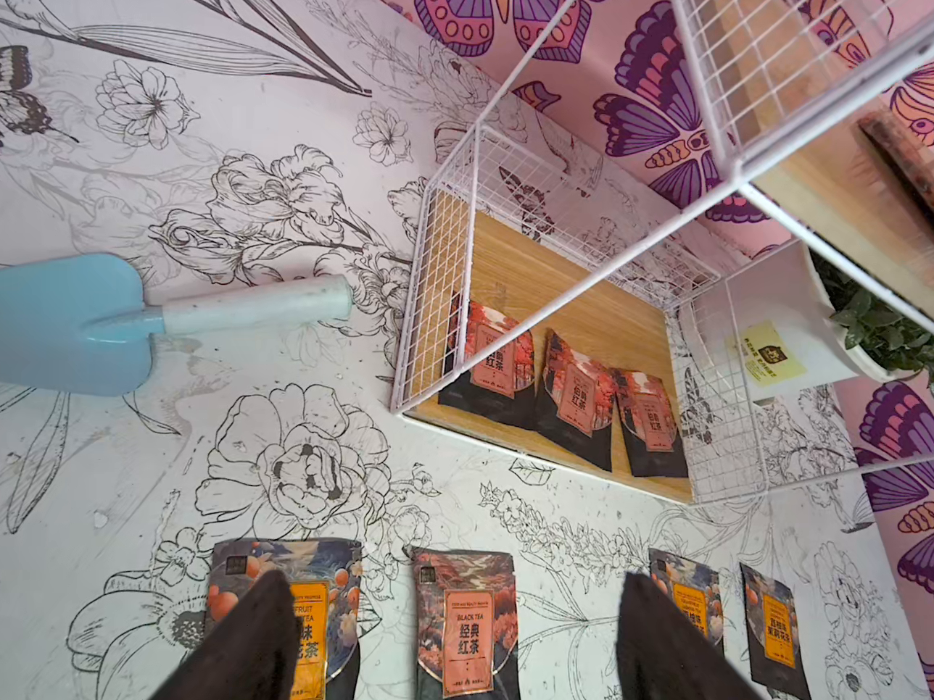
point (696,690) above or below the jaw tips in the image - below
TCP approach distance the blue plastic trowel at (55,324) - 149 mm
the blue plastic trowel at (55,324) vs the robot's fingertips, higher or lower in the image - higher
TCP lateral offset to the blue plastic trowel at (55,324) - 195 mm to the left
